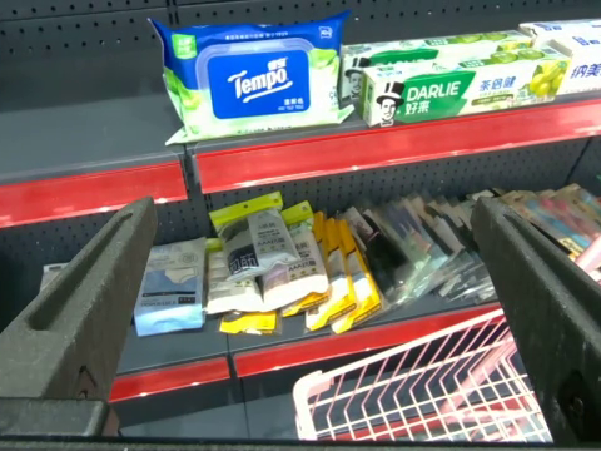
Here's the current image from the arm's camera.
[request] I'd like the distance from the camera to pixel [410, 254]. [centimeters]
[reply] Pixel [410, 254] sits about 80.8 centimeters away.
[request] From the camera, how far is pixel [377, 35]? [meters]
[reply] About 0.627 meters from the camera.
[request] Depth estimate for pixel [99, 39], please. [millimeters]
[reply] Maybe 587 millimeters.
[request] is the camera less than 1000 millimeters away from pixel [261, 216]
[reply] yes
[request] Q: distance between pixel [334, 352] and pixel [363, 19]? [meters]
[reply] They're about 0.559 meters apart.
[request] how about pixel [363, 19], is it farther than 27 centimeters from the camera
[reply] yes
